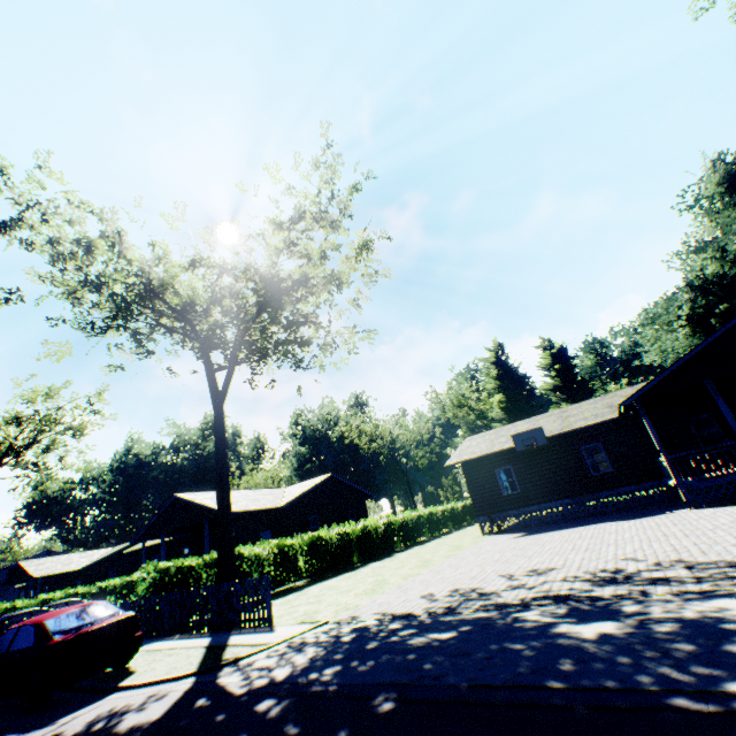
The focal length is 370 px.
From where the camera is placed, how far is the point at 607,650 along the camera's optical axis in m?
4.36

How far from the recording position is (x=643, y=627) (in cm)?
474

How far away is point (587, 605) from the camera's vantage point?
620 centimetres

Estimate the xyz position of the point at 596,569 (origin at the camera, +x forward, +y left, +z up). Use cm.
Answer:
(844, -523, -463)

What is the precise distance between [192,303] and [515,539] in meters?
20.7

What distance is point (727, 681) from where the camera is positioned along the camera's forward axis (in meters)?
3.34

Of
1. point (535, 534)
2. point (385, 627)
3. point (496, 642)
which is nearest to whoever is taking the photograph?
point (496, 642)

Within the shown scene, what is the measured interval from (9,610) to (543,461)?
4899cm

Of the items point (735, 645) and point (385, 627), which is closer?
point (735, 645)

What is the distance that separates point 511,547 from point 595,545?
410 centimetres

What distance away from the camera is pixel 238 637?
925cm

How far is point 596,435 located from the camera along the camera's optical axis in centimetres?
2055

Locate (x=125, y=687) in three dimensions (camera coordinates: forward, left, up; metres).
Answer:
(7.34, 4.83, -6.37)

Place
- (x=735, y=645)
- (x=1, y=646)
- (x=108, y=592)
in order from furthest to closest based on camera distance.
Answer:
(x=108, y=592) → (x=1, y=646) → (x=735, y=645)

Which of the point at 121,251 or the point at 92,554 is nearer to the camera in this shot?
the point at 121,251

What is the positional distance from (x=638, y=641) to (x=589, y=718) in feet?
5.57

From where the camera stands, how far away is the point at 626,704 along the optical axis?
335cm

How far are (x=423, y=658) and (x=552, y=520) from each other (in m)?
20.5

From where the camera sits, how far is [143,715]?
5.72m

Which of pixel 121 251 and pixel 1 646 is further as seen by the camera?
pixel 121 251

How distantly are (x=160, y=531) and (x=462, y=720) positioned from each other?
1146 inches

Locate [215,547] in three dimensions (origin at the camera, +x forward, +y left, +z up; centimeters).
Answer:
(3030, 1254, -1482)

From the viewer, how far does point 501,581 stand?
9.41 m
